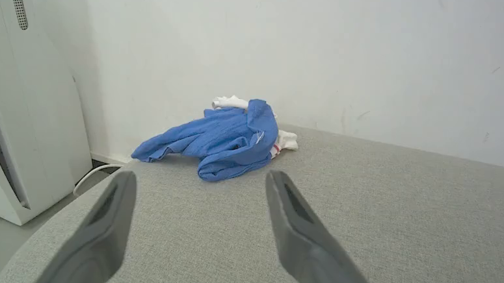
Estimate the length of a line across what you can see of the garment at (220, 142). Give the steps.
Actual span ≈ 21.4 cm
Edges: (141, 160), (277, 130)
Apparent span = sqrt((277 - 141)^2 + (160 - 130)^2) = 139 px
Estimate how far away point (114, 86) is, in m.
1.002
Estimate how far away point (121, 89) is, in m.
0.993
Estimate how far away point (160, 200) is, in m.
0.390
